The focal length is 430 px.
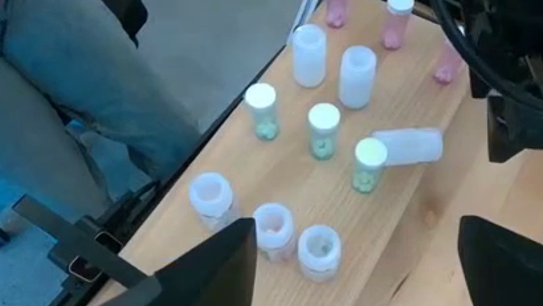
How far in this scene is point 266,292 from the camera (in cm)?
36.3

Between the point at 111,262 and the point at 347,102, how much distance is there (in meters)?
0.266

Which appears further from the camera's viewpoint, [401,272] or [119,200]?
[119,200]

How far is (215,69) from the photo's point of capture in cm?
164.2

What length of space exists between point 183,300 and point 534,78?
0.230 meters

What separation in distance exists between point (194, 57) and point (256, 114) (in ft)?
4.464

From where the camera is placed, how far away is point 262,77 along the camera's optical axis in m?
0.473

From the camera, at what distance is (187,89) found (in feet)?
5.278

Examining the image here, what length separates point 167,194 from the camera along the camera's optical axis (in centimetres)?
42.0

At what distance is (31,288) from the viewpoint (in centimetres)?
130.8

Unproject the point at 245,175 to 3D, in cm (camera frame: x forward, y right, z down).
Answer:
(41.8, -2.3, 2.2)

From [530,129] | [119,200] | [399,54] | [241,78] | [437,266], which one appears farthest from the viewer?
[241,78]

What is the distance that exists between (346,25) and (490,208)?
0.268m

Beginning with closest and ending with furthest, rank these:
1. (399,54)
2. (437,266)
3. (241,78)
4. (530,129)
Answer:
1. (530,129)
2. (437,266)
3. (399,54)
4. (241,78)

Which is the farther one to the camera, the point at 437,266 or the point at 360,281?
the point at 437,266

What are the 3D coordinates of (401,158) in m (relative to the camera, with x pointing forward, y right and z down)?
(0.384, 0.122, 0.005)

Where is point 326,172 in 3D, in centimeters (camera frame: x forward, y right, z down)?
(41.1, 5.5, 1.9)

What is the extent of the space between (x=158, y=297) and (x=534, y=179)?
472 millimetres

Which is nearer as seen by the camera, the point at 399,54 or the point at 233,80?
the point at 399,54

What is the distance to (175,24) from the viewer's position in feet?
5.822

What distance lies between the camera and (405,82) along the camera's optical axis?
0.455m

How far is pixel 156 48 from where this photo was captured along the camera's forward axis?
172.3 cm

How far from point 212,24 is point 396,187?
1507 mm
